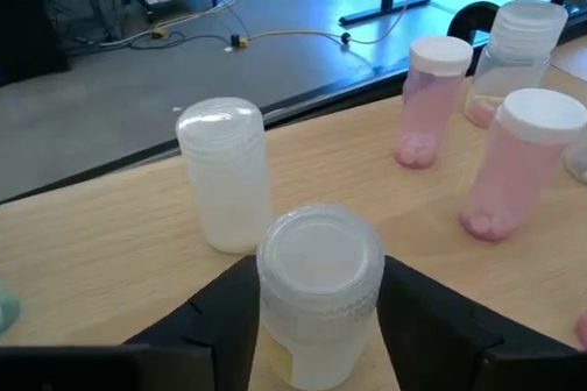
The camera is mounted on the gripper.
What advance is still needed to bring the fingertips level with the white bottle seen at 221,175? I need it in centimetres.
3.8 cm
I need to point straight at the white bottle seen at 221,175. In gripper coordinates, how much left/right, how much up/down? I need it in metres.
0.033 m left / 0.021 m up
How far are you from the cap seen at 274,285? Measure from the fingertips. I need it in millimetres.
24 mm
